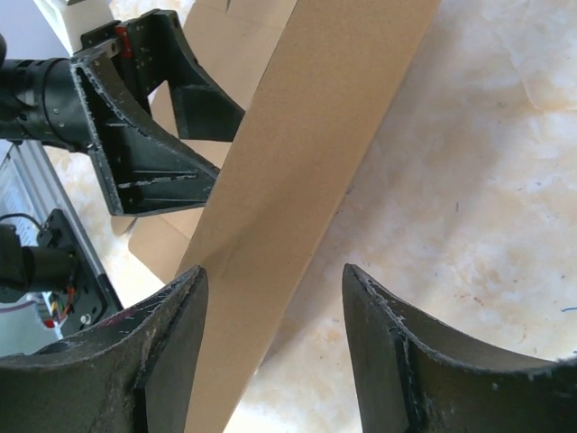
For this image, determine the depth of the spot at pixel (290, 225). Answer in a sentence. Measured from the camera, the spot at pixel (290, 225) is 6.6 inches away.
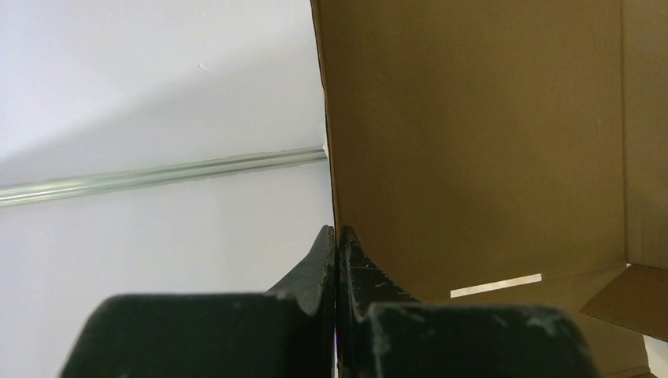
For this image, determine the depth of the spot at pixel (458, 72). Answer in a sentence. Measured from the camera, the spot at pixel (458, 72) is 7.9 inches away.
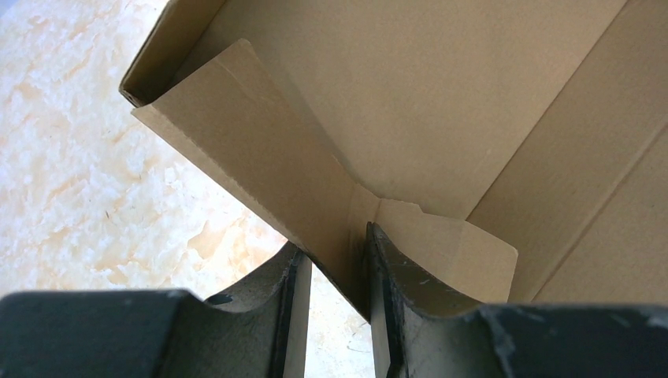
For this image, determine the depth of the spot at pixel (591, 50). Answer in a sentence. Measured from the camera, the spot at pixel (591, 50) is 7.5 inches away.
